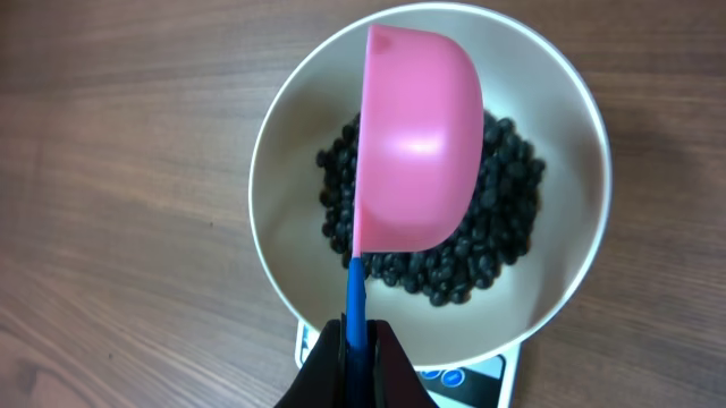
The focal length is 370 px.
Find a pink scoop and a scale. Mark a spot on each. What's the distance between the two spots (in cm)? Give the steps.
Pink scoop: at (422, 111), depth ≈ 9.6 cm
Scale: at (478, 384), depth ≈ 22.6 cm
Gap in the image plane ≈ 14.8 cm
Depth gap = 22.6 − 9.6 = 13.0 cm
Total distance = √(gap in the image plane² + depth gap²) = √(14.8² + 13.0²) = 19.7 cm
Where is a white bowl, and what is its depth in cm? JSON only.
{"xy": [452, 334], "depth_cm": 17.7}
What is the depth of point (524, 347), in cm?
23.4
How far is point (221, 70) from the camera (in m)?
0.355
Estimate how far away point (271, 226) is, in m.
0.208
